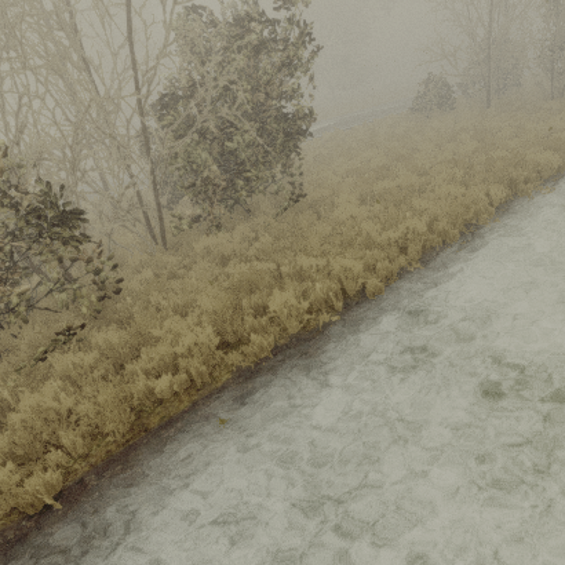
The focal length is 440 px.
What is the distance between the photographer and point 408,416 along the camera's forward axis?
15.5ft

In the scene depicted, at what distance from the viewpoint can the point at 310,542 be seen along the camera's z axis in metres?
3.73

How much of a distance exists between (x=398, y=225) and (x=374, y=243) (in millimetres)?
594

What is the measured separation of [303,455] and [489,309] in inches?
138

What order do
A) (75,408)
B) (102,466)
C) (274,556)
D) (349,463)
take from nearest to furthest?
(274,556)
(349,463)
(102,466)
(75,408)

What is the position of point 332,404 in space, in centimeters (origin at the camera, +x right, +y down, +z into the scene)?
(61, 144, 512)

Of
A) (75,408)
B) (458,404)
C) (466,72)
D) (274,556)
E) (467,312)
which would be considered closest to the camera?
(274,556)

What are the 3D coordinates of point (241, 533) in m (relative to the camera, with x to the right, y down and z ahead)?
(-0.35, 2.25, 3.95)

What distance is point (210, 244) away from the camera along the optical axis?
31.6ft

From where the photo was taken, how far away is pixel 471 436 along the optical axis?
14.2 feet

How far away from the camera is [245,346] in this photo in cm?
605

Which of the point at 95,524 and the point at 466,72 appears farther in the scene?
the point at 466,72

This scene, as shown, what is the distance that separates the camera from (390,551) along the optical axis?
3.51 meters

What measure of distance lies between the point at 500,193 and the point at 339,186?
441cm

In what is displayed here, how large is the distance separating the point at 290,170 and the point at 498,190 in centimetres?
522

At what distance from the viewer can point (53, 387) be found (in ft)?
19.5

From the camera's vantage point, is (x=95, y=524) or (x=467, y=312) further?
(x=467, y=312)

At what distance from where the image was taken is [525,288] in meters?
6.40

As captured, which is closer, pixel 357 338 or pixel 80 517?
pixel 80 517

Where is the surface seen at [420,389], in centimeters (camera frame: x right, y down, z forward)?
(165, 127, 501)

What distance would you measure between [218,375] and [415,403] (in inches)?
104

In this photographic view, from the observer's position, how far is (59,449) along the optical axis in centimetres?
519
